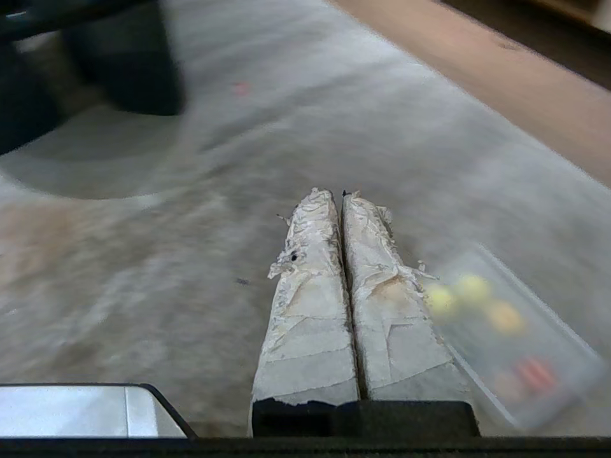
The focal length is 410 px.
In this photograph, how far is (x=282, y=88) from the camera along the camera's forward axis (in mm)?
1193

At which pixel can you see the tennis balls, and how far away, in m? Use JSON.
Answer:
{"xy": [439, 299], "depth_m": 0.774}

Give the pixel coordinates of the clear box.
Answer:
(556,324)

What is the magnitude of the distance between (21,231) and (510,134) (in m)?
1.195

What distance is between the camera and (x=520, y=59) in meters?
1.229

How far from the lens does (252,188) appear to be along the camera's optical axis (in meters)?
0.968

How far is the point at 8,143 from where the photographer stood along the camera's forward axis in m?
1.106

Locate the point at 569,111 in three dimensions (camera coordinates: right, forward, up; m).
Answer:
(0.694, 1.077, 0.311)

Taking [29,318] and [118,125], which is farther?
[118,125]

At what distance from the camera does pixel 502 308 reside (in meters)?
0.758

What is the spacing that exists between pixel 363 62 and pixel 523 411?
101.1cm

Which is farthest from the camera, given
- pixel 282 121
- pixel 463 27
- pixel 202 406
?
pixel 463 27

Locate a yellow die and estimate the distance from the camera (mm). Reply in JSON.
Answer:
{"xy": [506, 317], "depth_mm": 747}

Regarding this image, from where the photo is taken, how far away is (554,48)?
4.115 ft

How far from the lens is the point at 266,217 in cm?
91.7

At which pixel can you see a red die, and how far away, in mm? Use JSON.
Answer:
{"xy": [533, 373], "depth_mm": 686}

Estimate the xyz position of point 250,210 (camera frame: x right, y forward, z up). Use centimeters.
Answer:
(-12.6, 92.9, 4.0)

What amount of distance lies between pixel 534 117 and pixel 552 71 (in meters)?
0.231

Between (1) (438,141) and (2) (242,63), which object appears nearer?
(1) (438,141)

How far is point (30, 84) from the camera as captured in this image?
1.041m

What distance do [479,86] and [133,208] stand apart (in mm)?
986
